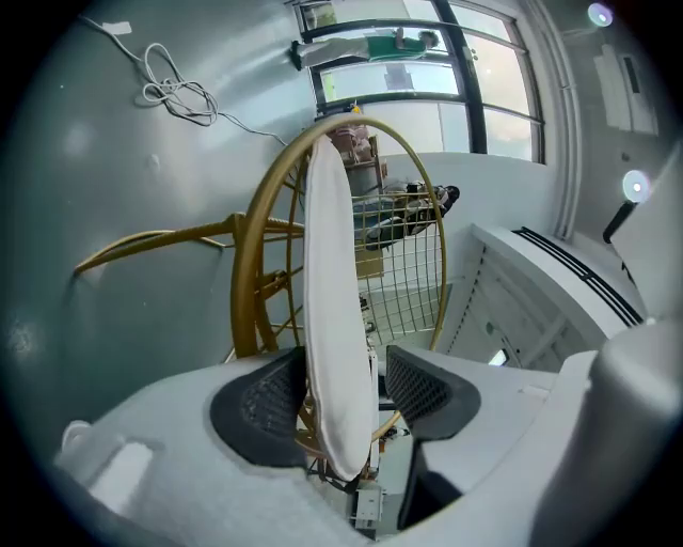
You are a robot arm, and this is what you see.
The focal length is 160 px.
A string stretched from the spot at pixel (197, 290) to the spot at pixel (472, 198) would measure 3.25 m.
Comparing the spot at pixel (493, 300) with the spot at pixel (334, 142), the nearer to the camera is the spot at pixel (334, 142).
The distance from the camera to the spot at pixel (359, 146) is 1.51 m.
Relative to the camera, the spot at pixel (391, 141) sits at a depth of 2.00 m.
